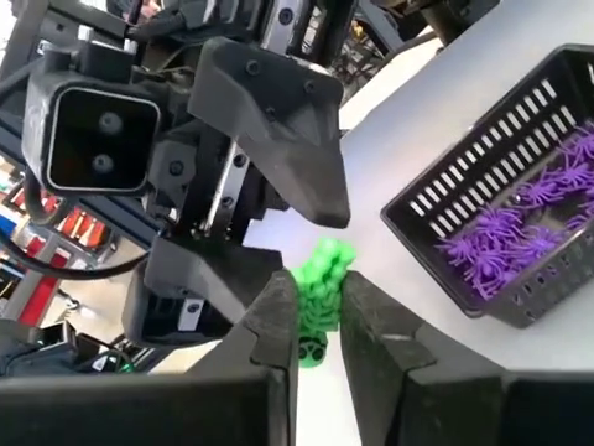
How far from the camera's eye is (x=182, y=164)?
0.573ft

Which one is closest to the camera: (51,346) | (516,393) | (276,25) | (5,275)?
(516,393)

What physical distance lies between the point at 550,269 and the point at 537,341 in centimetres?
4.5

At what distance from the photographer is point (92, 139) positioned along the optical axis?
15.4 centimetres

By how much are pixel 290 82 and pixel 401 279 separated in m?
0.198

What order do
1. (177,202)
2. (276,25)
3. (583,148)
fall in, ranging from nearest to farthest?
(276,25) → (177,202) → (583,148)

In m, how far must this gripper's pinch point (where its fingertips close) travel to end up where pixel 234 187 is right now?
0.088

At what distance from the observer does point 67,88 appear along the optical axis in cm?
14.0

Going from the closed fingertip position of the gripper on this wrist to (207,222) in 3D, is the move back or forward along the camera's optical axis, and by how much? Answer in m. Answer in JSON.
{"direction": "forward", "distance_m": 0.078}

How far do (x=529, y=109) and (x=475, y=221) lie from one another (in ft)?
0.258

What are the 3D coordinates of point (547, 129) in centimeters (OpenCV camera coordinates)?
(16.5, -6.2, 26.8)

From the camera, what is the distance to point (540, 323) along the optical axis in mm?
220

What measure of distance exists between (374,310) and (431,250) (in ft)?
0.705

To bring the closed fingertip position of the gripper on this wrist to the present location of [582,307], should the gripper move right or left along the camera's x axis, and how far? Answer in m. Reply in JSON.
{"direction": "right", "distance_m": 0.141}

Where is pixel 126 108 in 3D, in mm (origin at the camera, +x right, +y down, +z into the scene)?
(-69, -46, 158)

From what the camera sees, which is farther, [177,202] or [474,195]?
[474,195]

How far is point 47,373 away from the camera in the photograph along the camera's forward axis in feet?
1.588

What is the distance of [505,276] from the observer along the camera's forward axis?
0.240 m

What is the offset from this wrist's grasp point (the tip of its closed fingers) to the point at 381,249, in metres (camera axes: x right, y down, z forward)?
(0.064, 0.004, 0.229)

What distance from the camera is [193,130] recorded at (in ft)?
0.567

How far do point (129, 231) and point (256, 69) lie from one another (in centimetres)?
30.0

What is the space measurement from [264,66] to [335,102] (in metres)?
0.034

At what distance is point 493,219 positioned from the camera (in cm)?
26.5

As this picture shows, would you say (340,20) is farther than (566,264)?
No

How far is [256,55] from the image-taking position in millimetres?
146

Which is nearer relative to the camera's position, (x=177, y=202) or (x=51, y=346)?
(x=177, y=202)

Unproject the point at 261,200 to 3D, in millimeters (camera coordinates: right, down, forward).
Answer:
(-18, -12, 201)
